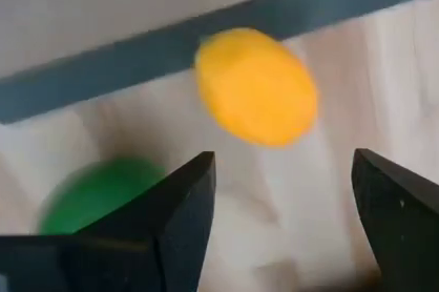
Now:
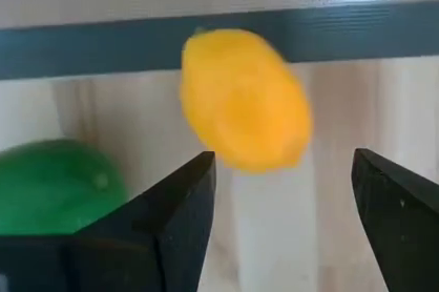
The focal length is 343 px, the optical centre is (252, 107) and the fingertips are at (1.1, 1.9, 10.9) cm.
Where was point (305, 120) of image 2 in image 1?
[312, 96]
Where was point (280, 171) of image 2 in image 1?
[298, 139]
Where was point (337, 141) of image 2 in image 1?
[338, 99]
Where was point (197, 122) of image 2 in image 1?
[220, 118]
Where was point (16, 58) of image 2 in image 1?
[36, 96]
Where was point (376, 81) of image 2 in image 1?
[360, 37]
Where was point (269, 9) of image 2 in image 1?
out of view
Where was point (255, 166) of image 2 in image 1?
[276, 142]
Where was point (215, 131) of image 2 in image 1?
[239, 123]
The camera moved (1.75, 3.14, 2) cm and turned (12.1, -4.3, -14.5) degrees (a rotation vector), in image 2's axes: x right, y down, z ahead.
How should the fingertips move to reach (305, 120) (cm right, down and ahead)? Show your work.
Same point in image 1: (312, 96)
Lens distortion: small
With the camera's turn undone = (312, 96) rotated by (-12.1, 4.3, 14.5) degrees = (332, 188)
Disparity in y = 188 - 120 = 68 px
Pixels from centre = 188 - 107 = 81 px
Depth = (focal length * move down - pixels from centre * move ahead) / disparity = (343 * 3.14 - 81 * 2) / 68 = (1077.02 - 162) / 68 = 915.02 / 68 = 13.5 cm
Right of the camera = (x - centre x) * depth / focal length = (305 - 252) * 13.5 / 343 = 2.1 cm
Down from the camera = (y - centre y) * depth / focal length = (120 - 107) * 13.5 / 343 = 0.5 cm
Offset = (right, down, depth) - fingertips = (2.1, 0.5, 13.5) - (1.1, 1.9, 10.9) = (1.0, -1.4, 2.6) cm
Between the fingers? no
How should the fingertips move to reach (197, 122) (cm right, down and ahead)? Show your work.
Same point in image 1: (220, 118)
Lens distortion: small
With the camera's turn undone = (220, 118) rotated by (-12.1, 4.3, 14.5) degrees = (234, 186)
Disparity in y = 186 - 122 = 64 px
Pixels from centre = 186 - 107 = 79 px
Depth = (focal length * move down - pixels from centre * move ahead) / disparity = (343 * 3.14 - 79 * 2) / 64 = (1077.02 - 158) / 64 = 919.02 / 64 = 14.4 cm
Right of the camera = (x - centre x) * depth / focal length = (197 - 252) * 14.4 / 343 = -2.3 cm
Down from the camera = (y - centre y) * depth / focal length = (122 - 107) * 14.4 / 343 = 0.6 cm
Offset = (right, down, depth) - fingertips = (-2.3, 0.6, 14.4) - (1.1, 1.9, 10.9) = (-3.4, -1.3, 3.5) cm
Between the fingers? no
